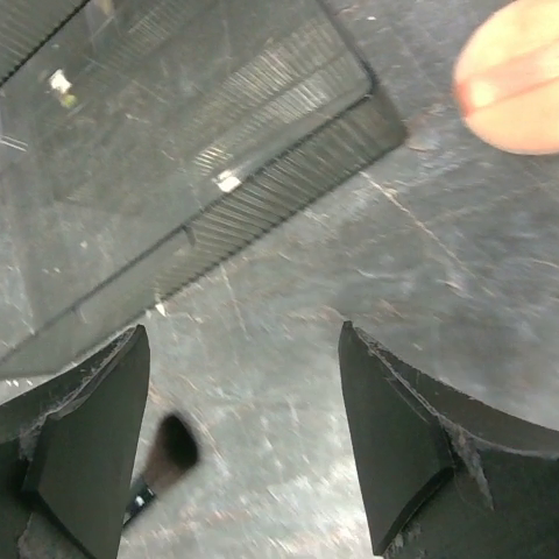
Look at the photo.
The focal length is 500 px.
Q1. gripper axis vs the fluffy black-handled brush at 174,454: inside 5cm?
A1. Nope

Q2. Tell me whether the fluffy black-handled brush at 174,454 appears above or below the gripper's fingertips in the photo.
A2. Below

